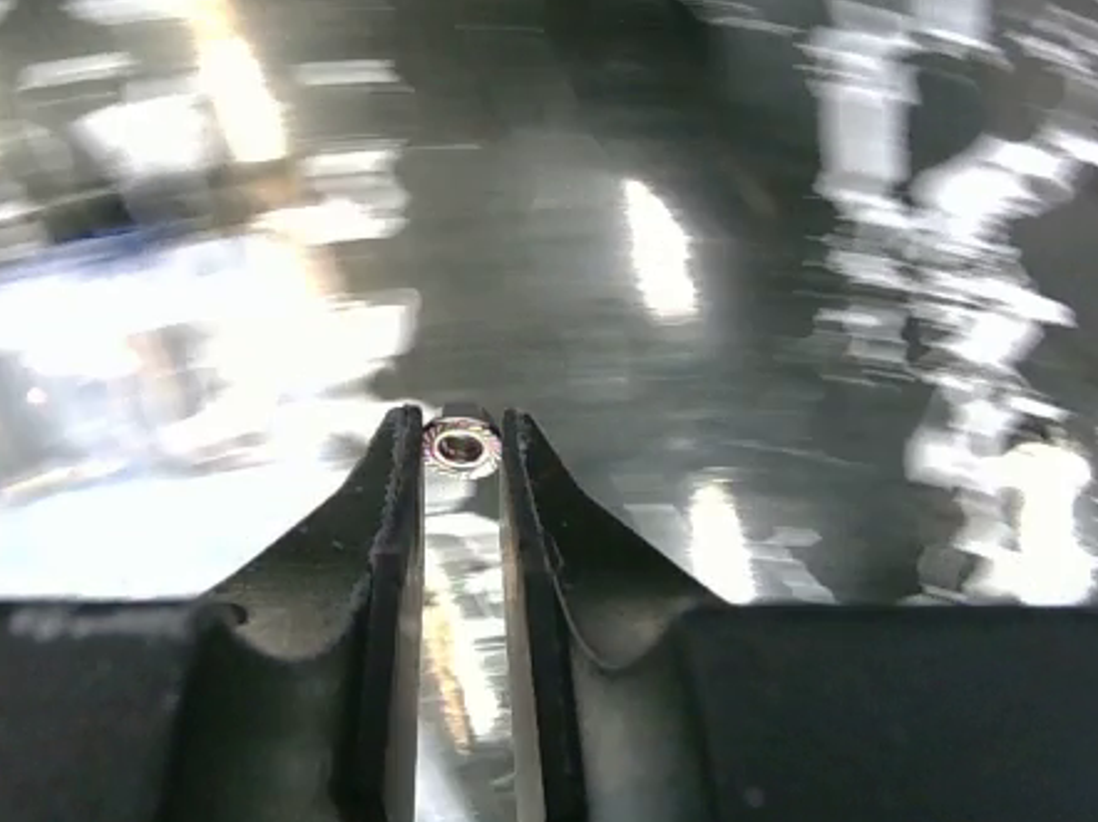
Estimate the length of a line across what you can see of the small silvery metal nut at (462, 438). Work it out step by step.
Physical span: about 1.1 cm
Opposite edges: (462, 406), (462, 475)
Span in the image = 475 - 406 = 69 px
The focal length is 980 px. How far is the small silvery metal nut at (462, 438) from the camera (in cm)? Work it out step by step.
Depth = focal length * physical span / span in the image = 980 * 1.1 / 69 = 15.6 cm
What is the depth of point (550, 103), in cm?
19.8
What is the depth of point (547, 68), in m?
0.20
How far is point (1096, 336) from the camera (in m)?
0.21
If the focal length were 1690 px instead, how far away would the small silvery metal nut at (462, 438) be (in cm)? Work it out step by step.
Depth = focal length * physical span / span in the image = 1690 * 1.1 / 69 = 26.9 cm
